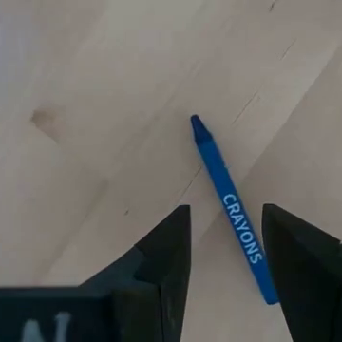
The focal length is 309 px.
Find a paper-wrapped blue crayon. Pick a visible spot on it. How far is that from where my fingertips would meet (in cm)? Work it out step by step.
Where the fingertips would meet: pixel (227, 221), depth ≈ 10.9 cm
Paper-wrapped blue crayon: pixel (230, 214), depth ≈ 12.9 cm
Forward = object depth - fingertip depth = 12.9 - 10.9 = 2.0 cm
Right of the fingertips ≈ 0.3 cm
Down from the fingertips ≈ 0.0 cm
Straight-line distance = √(forward² + right² + down²) = √(2.0² + 0.3² + 0.0²) = 2.0 cm
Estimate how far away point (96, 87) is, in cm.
13.8
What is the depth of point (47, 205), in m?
0.140
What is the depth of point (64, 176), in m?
0.140
